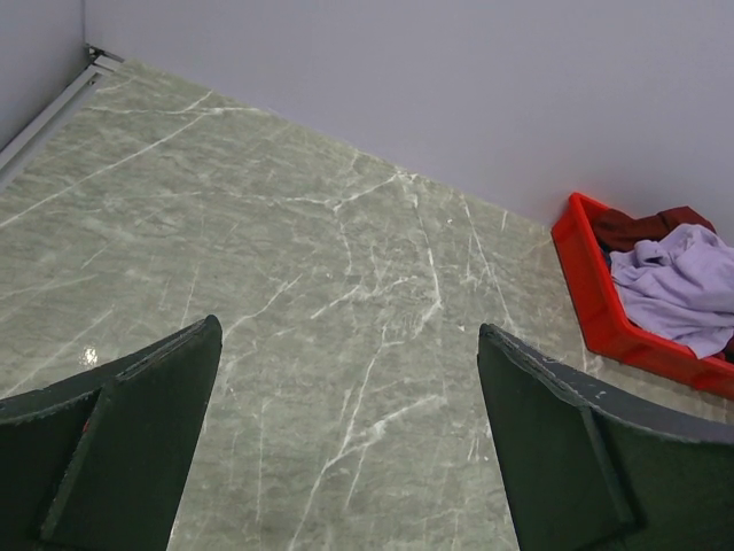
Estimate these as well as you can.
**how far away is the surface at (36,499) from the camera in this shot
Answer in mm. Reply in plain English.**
The surface at (36,499) is at a depth of 68 millimetres.

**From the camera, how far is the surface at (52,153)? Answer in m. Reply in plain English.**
From the lens, the surface at (52,153) is about 0.46 metres away.

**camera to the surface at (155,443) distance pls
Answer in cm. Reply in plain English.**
In this image, the depth of the surface at (155,443) is roughly 10 centimetres.

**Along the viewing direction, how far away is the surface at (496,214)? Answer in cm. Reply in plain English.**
In camera coordinates, the surface at (496,214) has a depth of 76 centimetres.

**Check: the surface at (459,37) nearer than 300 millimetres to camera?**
No.

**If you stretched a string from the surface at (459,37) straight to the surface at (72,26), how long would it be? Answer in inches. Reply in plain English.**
Between the surface at (459,37) and the surface at (72,26), the distance is 20 inches.

